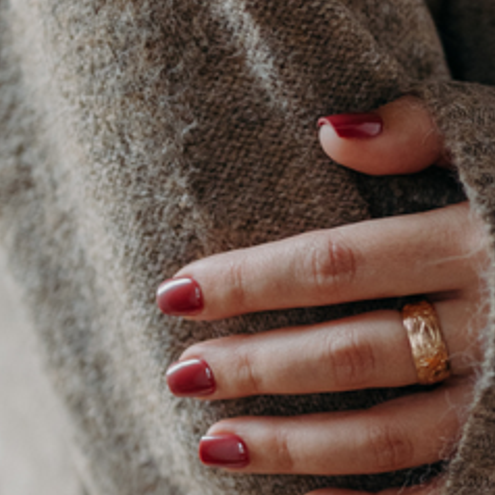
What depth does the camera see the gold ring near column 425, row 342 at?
approximately 25.8cm

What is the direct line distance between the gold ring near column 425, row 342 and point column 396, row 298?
approximately 1.4cm

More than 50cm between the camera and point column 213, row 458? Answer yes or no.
no

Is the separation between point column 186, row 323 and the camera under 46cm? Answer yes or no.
yes

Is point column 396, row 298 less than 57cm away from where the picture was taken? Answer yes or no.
yes

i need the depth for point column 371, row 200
approximately 26.7cm

